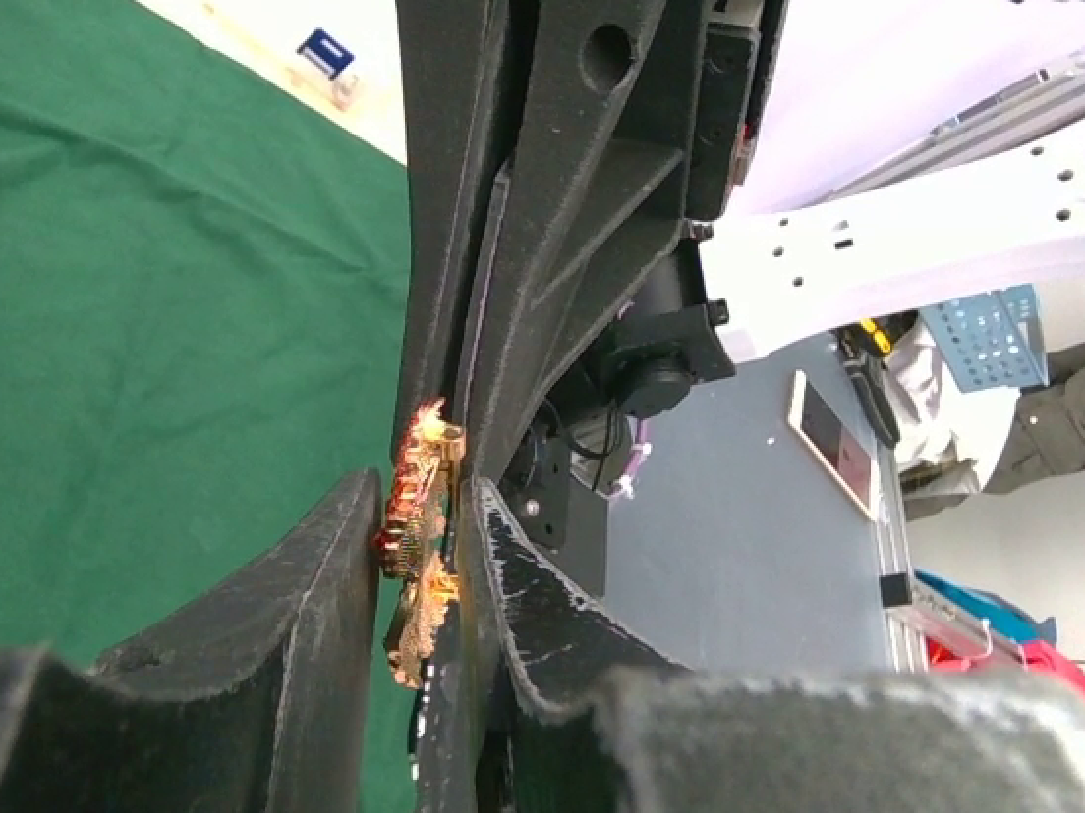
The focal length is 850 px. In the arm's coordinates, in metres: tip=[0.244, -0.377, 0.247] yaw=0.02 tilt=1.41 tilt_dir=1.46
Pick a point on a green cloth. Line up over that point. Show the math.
Green cloth: pixel (12, 256)
Where the gripper would land: (33, 665)
Gap right in the image ≈ -0.048 m
Gap up in the image ≈ 0.156 m
Image right, in the arm's axes = (cos(yaw), sin(yaw)) = (cos(0.02), sin(0.02)) = (1.000, 0.020)
Image up, in the arm's axes = (-sin(yaw), cos(yaw)) = (-0.020, 1.000)
Move = gap right * image right + gap up * image up = -0.048 * (1.000, 0.020) + 0.156 * (-0.020, 1.000) = (-0.051, 0.155) m
Goal = tip + move = (0.244, -0.377) + (-0.051, 0.155) = (0.193, -0.222) m
Length of the move = sqrt((-0.051)^2 + 0.155^2) = 0.163 m
Lined up already (within 0.02 m)? 0.163 >= 0.02, so no
